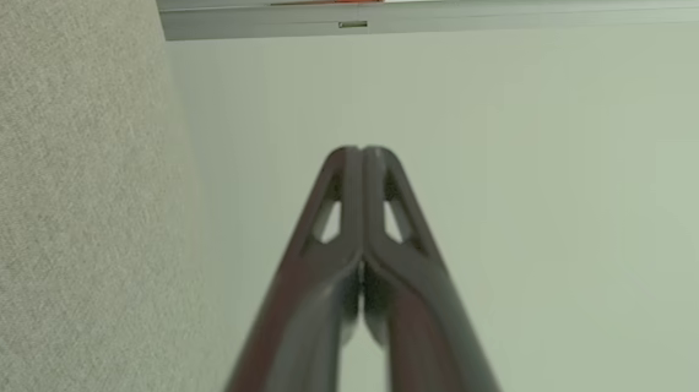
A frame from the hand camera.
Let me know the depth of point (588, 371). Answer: 110.0 cm.
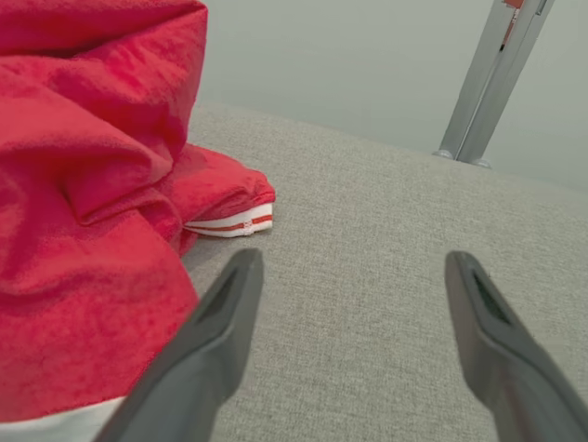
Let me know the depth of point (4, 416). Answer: 12.9 cm.
